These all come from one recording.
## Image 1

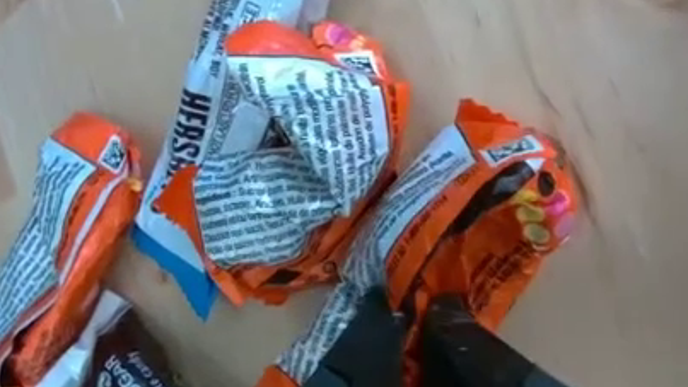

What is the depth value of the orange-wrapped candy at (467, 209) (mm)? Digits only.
94
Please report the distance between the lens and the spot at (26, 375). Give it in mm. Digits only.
144
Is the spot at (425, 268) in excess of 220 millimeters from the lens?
no
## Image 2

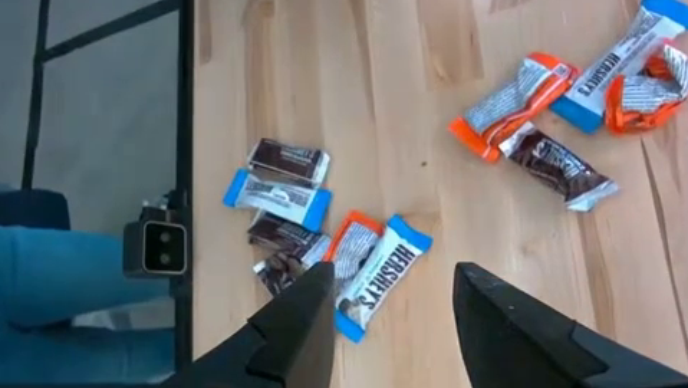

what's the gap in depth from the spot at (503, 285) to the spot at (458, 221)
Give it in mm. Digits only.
234
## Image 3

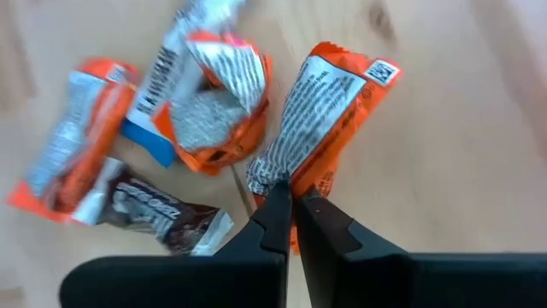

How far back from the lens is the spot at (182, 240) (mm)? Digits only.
111
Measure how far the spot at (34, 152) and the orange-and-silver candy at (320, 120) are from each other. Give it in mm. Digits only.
154
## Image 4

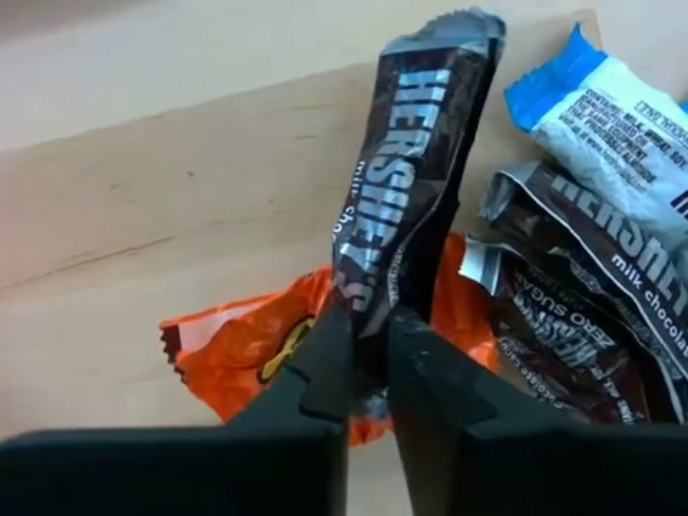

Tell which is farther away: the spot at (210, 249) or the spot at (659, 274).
spot at (210, 249)
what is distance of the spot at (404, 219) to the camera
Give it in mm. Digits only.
100
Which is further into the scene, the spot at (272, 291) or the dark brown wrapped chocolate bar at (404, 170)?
spot at (272, 291)
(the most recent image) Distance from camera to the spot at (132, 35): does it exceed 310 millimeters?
no
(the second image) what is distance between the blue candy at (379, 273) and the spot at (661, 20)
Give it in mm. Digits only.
236
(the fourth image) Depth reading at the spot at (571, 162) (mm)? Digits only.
112
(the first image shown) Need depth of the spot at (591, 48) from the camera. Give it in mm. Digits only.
102
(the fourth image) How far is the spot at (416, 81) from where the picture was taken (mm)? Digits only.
101
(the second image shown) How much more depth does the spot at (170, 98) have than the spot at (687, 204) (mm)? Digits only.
1443
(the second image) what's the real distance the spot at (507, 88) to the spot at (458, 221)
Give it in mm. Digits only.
97
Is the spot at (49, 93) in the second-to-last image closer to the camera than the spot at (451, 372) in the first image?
no
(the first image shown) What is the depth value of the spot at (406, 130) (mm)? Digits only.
117
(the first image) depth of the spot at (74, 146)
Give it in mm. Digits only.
144
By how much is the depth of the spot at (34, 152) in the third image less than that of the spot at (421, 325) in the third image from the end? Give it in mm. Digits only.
173
